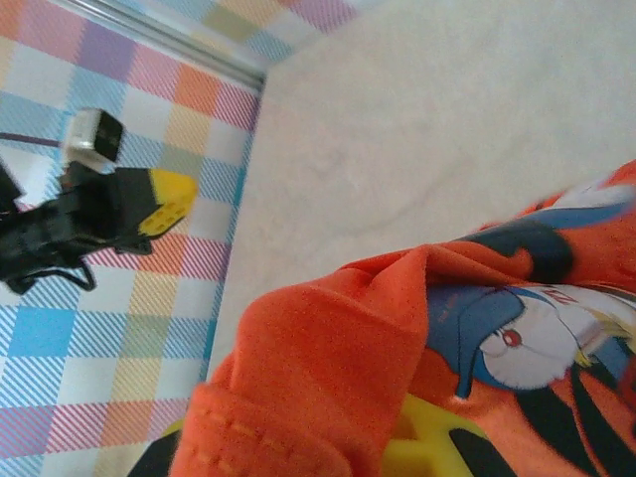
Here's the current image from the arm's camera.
closest between pixel (443, 430) and pixel (210, 33): pixel (443, 430)
which farther pixel (394, 246) vs pixel (96, 394): pixel (96, 394)
front-most of pixel (350, 110), pixel (77, 86): pixel (350, 110)
line length pixel (394, 246) to pixel (77, 86) (centimetres): 64.1
pixel (461, 134) depth value (centimetres): 40.8
